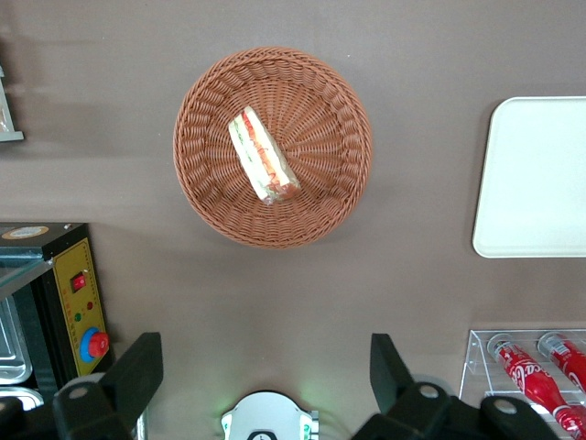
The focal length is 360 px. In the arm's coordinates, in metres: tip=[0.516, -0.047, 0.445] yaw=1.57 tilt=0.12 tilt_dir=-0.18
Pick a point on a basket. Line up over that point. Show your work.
Basket: pixel (320, 119)
Going straight down, the gripper lands at: (290, 193)
Offset right in the picture: about 0.046 m
Offset up in the picture: about 0.097 m
Picture right, in the arm's axes = (cos(yaw), sin(yaw)) = (cos(1.57), sin(1.57)) = (0.001, 1.000)
Picture up, in the arm's axes = (-sin(yaw), cos(yaw)) = (-1.000, 0.001)
Move = offset right * picture right + offset up * picture up = 0.046 * (0.001, 1.000) + 0.097 * (-1.000, 0.001) = (-0.097, 0.046) m
Target = tip + move = (0.516, -0.047) + (-0.097, 0.046) = (0.419, -0.001) m
Distance to move = sqrt((-0.097)^2 + 0.046^2) = 0.107 m
Lined up already (within 0.02 m)? 0.107 >= 0.02, so no
